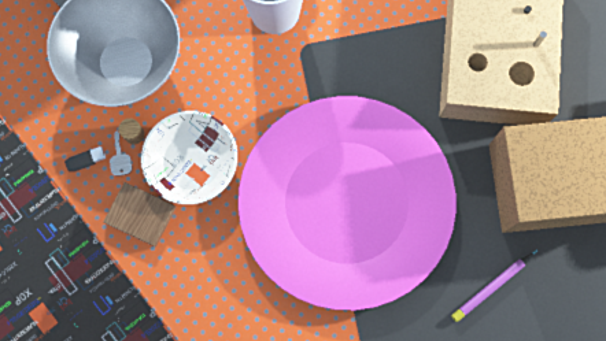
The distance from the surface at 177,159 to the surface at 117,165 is 7.0 cm.
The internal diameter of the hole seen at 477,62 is 2.2 cm.
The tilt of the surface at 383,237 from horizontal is 0°.
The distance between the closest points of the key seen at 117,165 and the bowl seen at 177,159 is 2.6 cm.
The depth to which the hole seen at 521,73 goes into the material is 2.8 cm.
